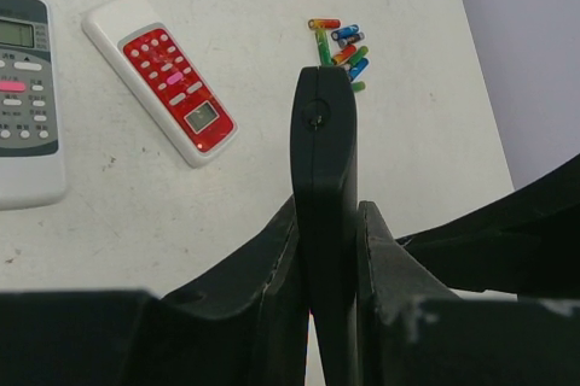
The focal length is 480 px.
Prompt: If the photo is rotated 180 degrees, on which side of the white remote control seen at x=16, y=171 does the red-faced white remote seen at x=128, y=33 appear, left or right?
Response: Left

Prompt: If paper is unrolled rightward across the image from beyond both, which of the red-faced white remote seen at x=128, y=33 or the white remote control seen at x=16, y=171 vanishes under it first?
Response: The white remote control

